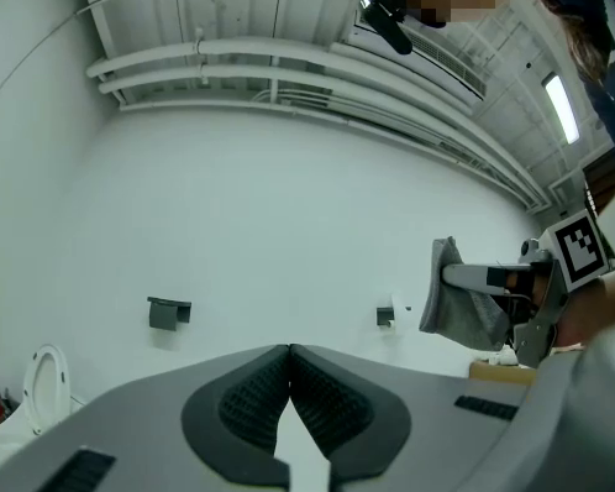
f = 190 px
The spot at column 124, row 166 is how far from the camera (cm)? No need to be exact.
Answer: Around 99 centimeters
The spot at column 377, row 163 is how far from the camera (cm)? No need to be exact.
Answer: Around 157 centimeters
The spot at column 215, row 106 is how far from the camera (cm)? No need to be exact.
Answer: Around 139 centimeters
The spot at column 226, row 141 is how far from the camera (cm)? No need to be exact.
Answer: Around 127 centimeters
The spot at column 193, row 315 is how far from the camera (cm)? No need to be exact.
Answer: Around 83 centimeters
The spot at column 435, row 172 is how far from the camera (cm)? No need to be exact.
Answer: Around 182 centimeters
